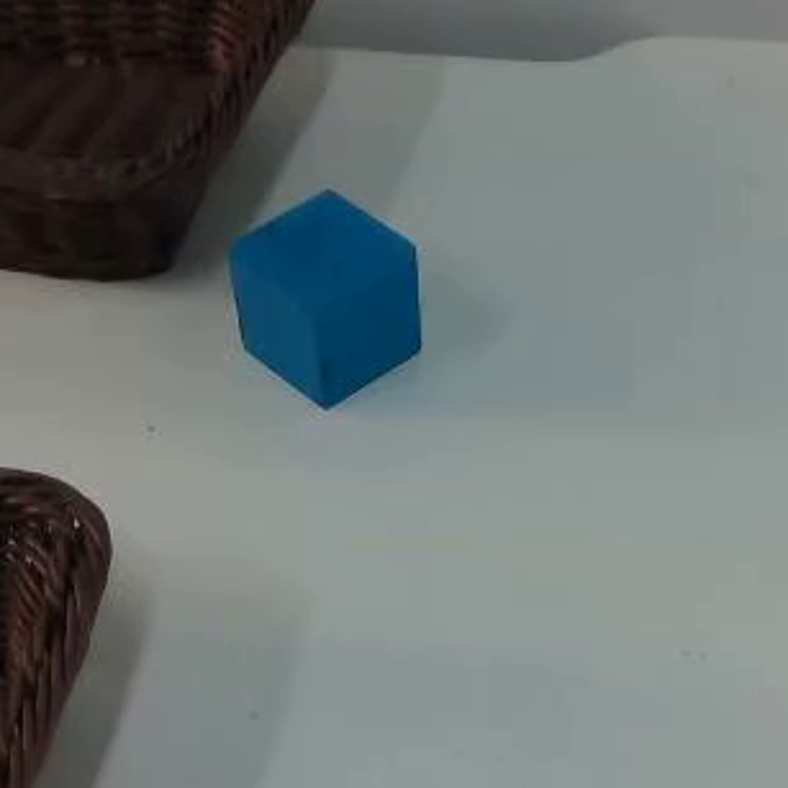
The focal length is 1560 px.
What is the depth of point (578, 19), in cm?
73.8
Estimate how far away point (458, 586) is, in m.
0.52
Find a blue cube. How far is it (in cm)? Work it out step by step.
Position in the image: (329, 296)
Edges: (284, 210), (374, 380)
Size in pixels = sqrt((374 - 284)^2 + (380 - 210)^2) = 192 px
Actual size ≈ 6.8 cm
Distance = focal length * actual size / size in pixels = 1560 * 6.8 / 192 = 55.2 cm
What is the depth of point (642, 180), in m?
0.66
